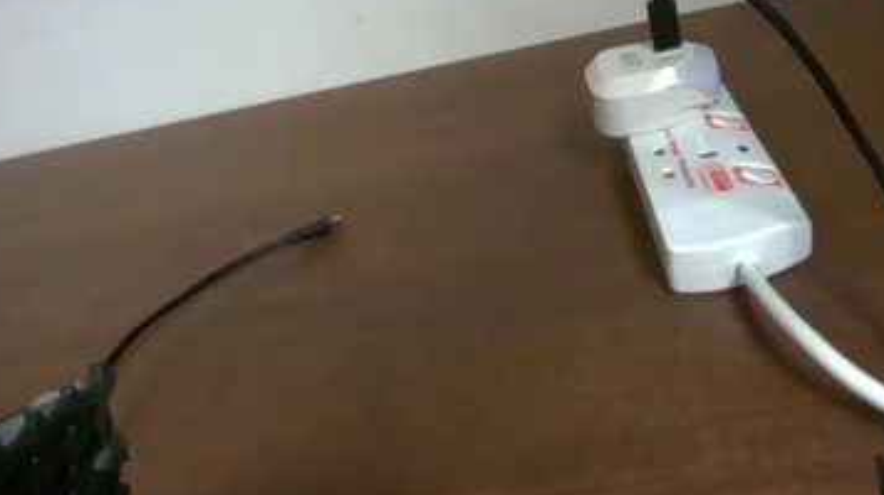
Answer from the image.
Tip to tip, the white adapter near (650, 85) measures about 6.7 cm.
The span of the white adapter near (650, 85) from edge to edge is 4.6 cm.
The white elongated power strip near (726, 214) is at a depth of 35.4 cm.
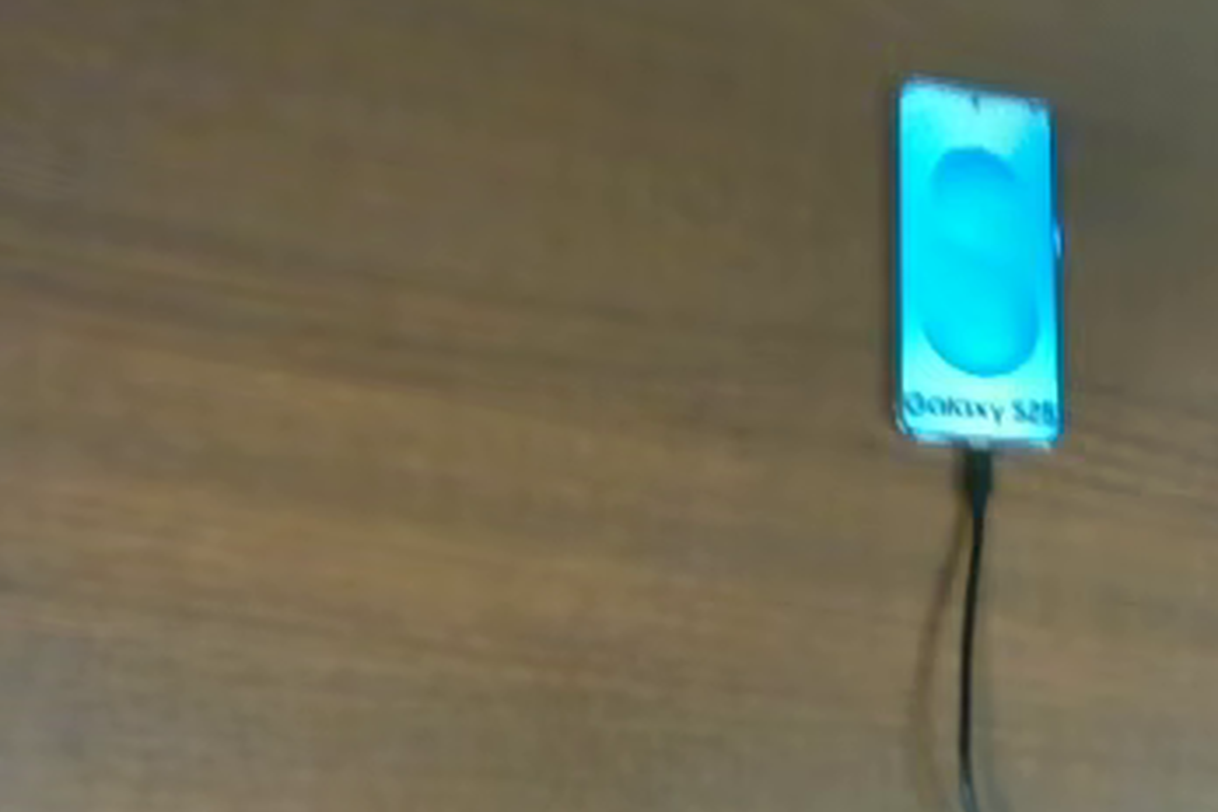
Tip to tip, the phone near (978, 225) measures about 14.6 cm.
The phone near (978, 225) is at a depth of 45.4 cm.
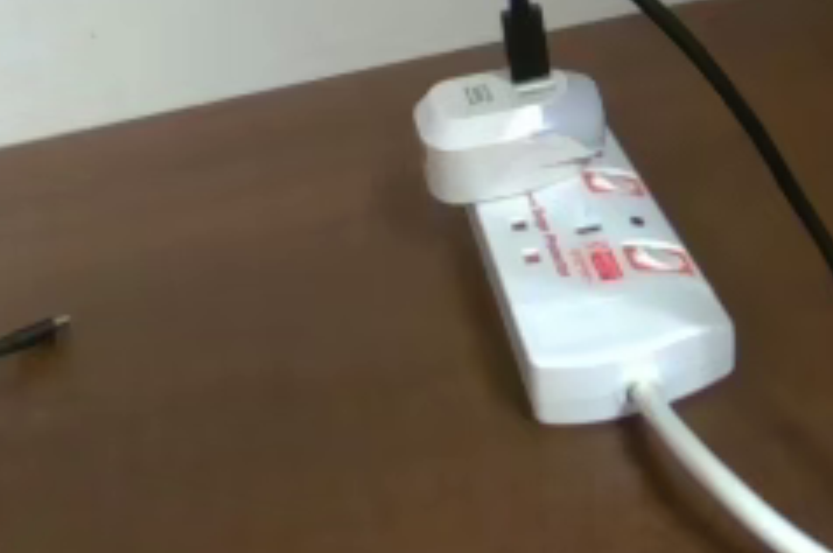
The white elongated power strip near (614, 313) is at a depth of 35.4 cm.
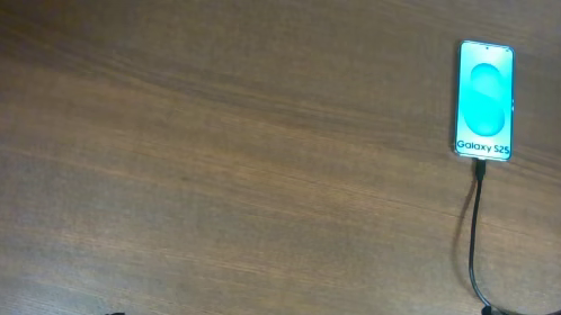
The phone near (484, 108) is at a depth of 43.9 cm.
